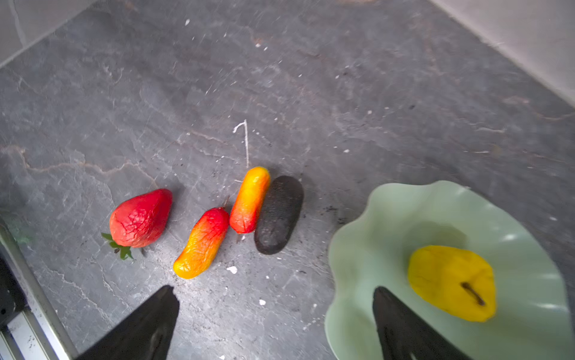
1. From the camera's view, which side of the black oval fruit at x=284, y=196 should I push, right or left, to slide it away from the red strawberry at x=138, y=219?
left
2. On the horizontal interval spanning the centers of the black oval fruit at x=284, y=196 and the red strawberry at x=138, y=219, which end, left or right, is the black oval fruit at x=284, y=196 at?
right
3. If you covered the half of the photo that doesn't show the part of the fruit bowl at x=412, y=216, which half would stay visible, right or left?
right
